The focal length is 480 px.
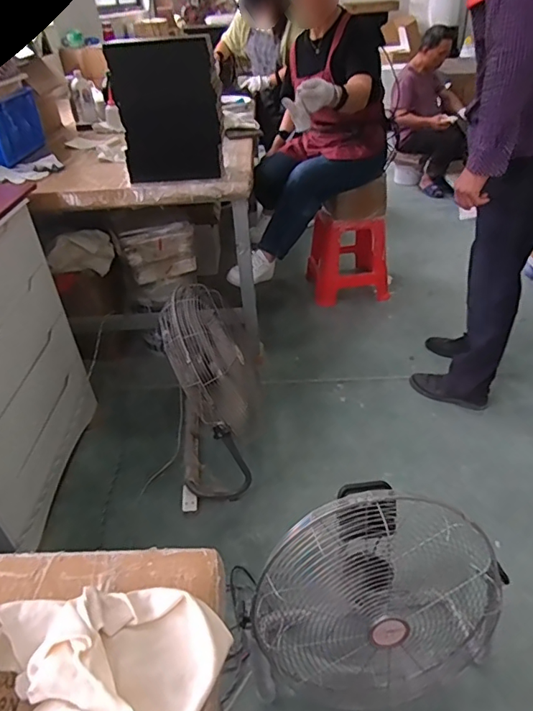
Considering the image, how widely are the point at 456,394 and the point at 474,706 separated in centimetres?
97.2

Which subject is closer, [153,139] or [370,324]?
[153,139]

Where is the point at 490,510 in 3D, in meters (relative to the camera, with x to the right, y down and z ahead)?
(0.638, 0.439, 1.373)

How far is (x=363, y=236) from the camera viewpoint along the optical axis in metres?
2.383

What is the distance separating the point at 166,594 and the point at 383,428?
1.301 metres

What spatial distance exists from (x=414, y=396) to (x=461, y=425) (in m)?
0.206

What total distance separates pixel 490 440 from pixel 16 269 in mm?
1516

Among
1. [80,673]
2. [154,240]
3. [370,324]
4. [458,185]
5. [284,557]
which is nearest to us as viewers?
[80,673]

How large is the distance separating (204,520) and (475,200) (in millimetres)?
1174

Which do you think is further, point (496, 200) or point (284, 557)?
point (496, 200)

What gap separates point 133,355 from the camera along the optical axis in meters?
1.989

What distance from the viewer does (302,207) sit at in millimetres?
1820

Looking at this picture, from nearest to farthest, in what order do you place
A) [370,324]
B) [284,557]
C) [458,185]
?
[284,557] < [458,185] < [370,324]

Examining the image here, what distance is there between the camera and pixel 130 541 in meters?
1.383

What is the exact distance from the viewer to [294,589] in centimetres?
100.4

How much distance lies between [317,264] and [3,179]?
4.402ft

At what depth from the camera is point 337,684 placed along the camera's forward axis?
1.017 m

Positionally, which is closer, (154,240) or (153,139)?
(153,139)

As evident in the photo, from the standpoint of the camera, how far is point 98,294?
1.780 meters

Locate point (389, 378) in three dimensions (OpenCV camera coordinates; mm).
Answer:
(476, 89, 1872)

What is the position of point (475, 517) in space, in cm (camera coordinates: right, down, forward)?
(59.0, 45.7, 136.5)

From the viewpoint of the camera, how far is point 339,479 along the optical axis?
1522mm

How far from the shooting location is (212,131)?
1.394m
